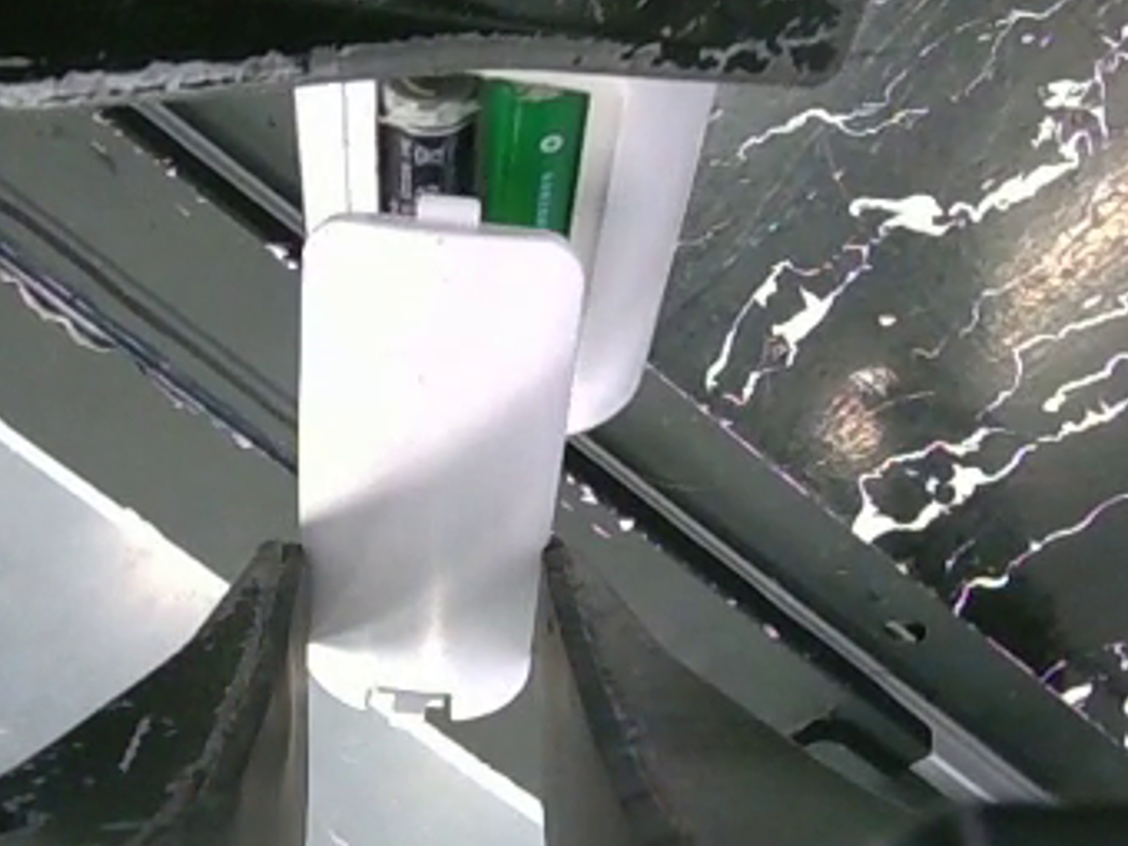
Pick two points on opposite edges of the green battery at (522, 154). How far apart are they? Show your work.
Actual size ~ 1.0 cm
Opposite edges: (479, 150), (578, 160)
Apparent size = sqrt((578 - 479)**2 + (160 - 150)**2) = 100 px
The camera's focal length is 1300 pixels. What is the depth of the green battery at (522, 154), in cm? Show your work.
Depth = focal length * actual size / apparent size = 1300 * 1.0 / 100 = 13.0 cm
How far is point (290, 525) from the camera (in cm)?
41.3
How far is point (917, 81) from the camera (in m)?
0.292
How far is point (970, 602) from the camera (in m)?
0.369
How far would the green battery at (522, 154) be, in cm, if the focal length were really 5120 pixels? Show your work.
Depth = focal length * actual size / apparent size = 5120 * 1.0 / 100 = 51.2 cm
